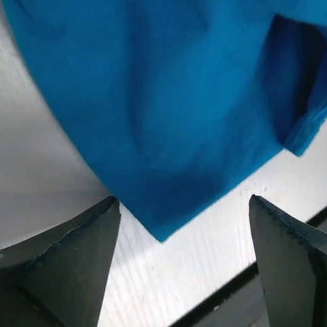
Input: Depth reading at the blue t-shirt near x=181, y=102? Reply in plain English.
Output: That's 14.9 centimeters.
Input: Compute the lateral displacement of the blue t-shirt near x=181, y=102 from the center of the fingertips. Reply in plain English.
Output: Probably 0.1 centimeters to the right.
